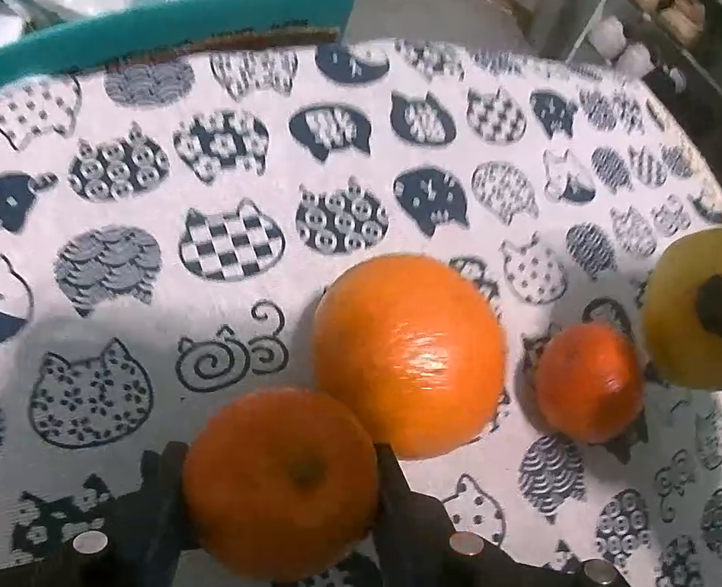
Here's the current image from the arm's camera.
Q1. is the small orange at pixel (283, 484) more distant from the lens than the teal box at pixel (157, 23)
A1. nope

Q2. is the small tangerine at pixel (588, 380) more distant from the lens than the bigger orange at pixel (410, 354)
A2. yep

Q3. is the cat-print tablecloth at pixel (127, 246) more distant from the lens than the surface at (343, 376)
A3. yep

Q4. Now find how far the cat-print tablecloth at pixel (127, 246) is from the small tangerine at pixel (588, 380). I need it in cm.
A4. roughly 18.2 cm

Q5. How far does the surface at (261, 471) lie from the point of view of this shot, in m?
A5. roughly 0.085 m

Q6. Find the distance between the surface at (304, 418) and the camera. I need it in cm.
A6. roughly 9.4 cm

